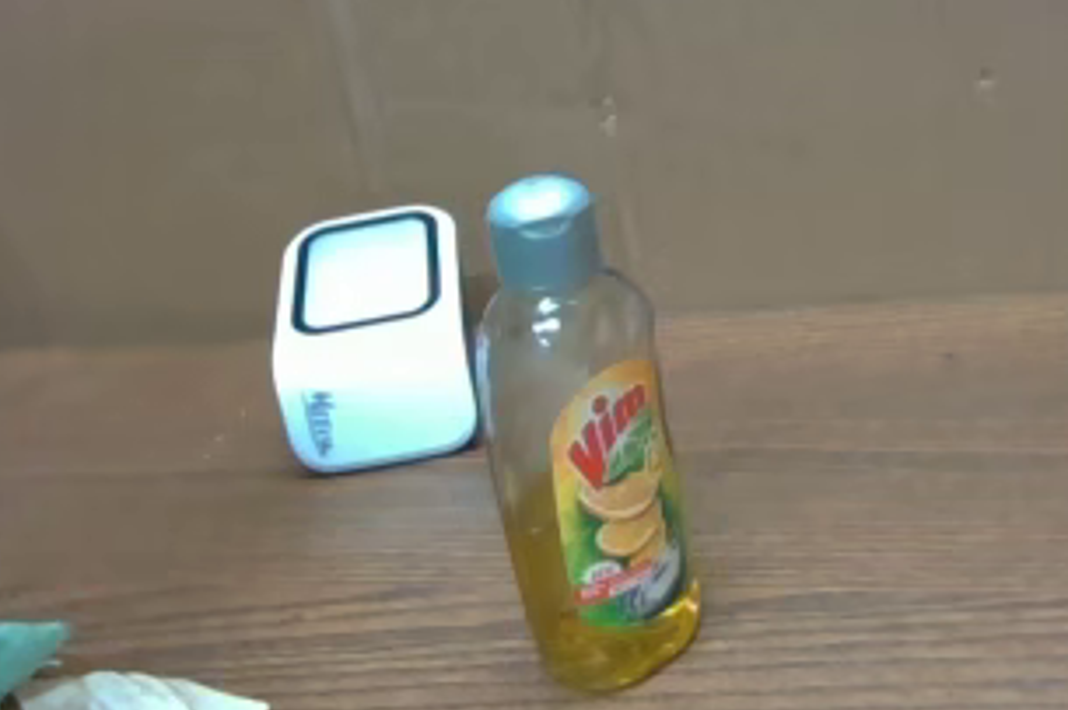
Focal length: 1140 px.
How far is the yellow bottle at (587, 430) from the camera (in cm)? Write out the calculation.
True size ≈ 5.5 cm
Edges: (487, 448), (663, 417)
Apparent size = √((663 - 487)² + (448 - 417)²) = 179 px
Depth = focal length · true size / apparent size = 1140 · 5.5 / 179 = 35.0 cm
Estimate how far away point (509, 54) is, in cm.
60.1
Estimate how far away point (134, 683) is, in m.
0.40
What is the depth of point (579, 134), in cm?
61.2
